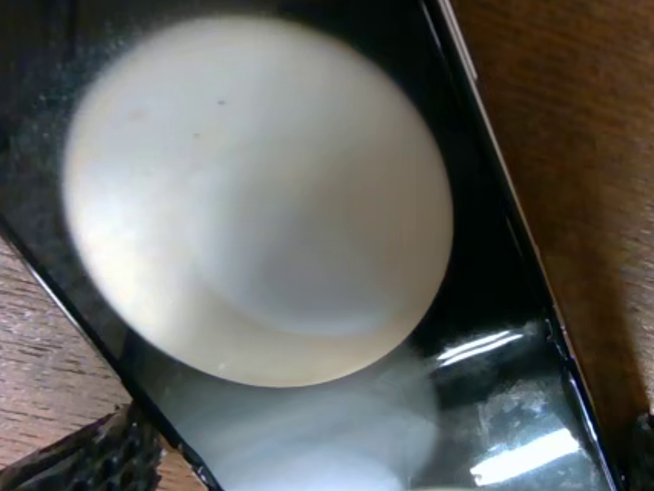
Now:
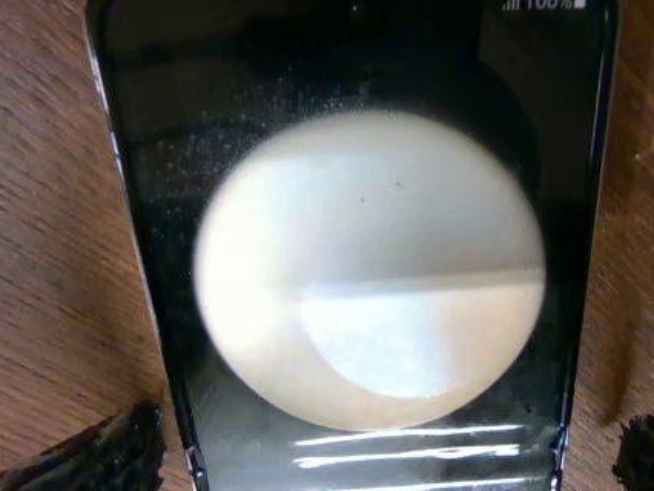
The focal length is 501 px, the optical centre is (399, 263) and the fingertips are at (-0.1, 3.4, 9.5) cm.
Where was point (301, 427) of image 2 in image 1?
[266, 394]
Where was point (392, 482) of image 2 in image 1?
[389, 427]
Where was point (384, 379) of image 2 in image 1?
[322, 317]
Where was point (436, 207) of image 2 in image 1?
[276, 110]
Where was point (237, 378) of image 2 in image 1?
[178, 362]
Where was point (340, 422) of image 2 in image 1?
[302, 378]
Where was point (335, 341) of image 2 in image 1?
[249, 292]
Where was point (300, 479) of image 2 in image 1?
[295, 448]
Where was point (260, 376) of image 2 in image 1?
[197, 353]
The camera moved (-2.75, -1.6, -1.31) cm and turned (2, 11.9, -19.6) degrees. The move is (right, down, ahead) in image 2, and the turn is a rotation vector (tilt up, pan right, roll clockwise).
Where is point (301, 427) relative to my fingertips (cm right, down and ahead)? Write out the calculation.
Match in image 1: (266, 394)
Lens distortion: small
Without the rotation = (266, 394) rotated by (-2, -11.9, 19.6) degrees = (102, 349)
Parallax in x = 102 - 301 = -199 px
Pixels from centre = 102 - 399 = -297 px
Depth = (focal length × move right - pixels from centre × move ahead) / parallax = (501 × (-2.75) - (-297) × (-1.31)) / (-199) = (-1377.75 - 389.07) / (-199) = -1766.82 / (-199) = 8.9 cm
Right of the camera = (x - centre x) × depth / focal length = (301 - 399) × 8.9 / 501 = -1.7 cm
Down from the camera = (y - centre y) × depth / focal length = (427 - 263) × 8.9 / 501 = 2.9 cm
Offset = (right, down, depth) - fingertips = (-1.7, 2.9, 8.9) - (-0.1, 3.4, 9.5) = (-1.6, -0.5, -0.6) cm
Between the fingers? yes
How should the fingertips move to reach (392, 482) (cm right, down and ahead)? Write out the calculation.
Match in image 1: (389, 427)
Lens distortion: small
Without the rotation = (389, 427) rotated by (-2, -11.9, 19.6) degrees = (223, 421)
Parallax in x = 223 - 392 = -169 px
Pixels from centre = 223 - 399 = -176 px
Depth = (focal length × move right - pixels from centre × move ahead) / parallax = (501 × (-2.75) - (-176) × (-1.31)) / (-169) = (-1377.75 - 230.56) / (-169) = -1608.31 / (-169) = 9.5 cm
Right of the camera = (x - centre x) × depth / focal length = (392 - 399) × 9.5 / 501 = -0.1 cm
Down from the camera = (y - centre y) × depth / focal length = (482 - 263) × 9.5 / 501 = 4.2 cm
Offset = (right, down, depth) - fingertips = (-0.1, 4.2, 9.5) - (-0.1, 3.4, 9.5) = (0.0, 0.8, 0.0) cm
Between the fingers? yes
